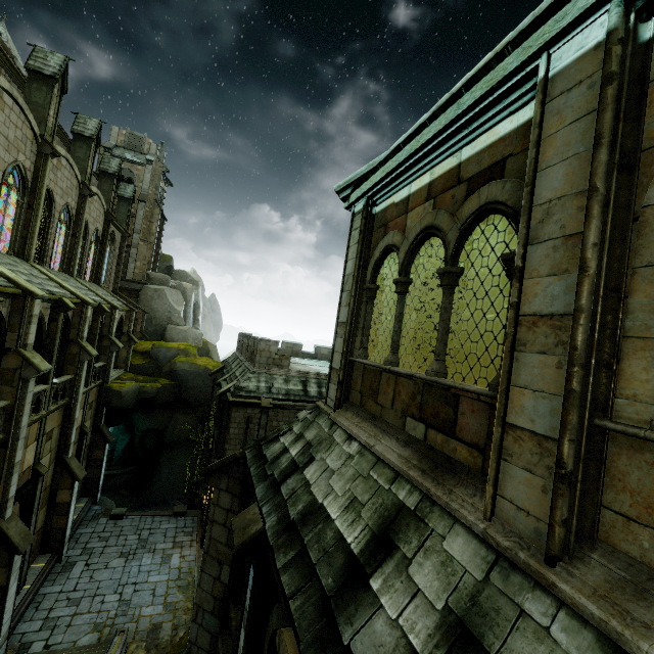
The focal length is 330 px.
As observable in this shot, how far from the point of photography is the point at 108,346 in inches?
924

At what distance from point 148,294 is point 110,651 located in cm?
3129

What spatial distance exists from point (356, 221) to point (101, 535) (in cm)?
2514

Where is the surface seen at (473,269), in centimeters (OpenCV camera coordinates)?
(172, -68, 384)

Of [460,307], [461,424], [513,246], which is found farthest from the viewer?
[513,246]

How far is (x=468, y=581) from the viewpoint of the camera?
93.2 inches

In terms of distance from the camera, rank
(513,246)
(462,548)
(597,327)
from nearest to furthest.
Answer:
(597,327) → (462,548) → (513,246)

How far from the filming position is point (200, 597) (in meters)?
6.88

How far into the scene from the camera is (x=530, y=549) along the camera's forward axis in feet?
7.41

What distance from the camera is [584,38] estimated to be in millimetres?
2469

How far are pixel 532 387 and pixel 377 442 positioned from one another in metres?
2.29

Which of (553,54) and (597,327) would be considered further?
(553,54)

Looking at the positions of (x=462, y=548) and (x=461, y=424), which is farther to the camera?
(x=461, y=424)

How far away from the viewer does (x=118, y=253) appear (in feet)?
111

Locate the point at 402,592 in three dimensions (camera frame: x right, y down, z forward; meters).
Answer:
(0.60, 2.13, 2.63)

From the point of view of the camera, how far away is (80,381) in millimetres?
18016

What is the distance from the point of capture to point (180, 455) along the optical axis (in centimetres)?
2856

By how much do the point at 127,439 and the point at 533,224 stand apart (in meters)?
35.4

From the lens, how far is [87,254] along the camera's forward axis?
2600cm

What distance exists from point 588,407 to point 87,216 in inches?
1239

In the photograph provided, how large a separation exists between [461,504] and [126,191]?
41281mm

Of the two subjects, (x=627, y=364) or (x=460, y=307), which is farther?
(x=460, y=307)

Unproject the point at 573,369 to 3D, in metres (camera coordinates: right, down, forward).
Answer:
(1.63, 0.28, 2.16)
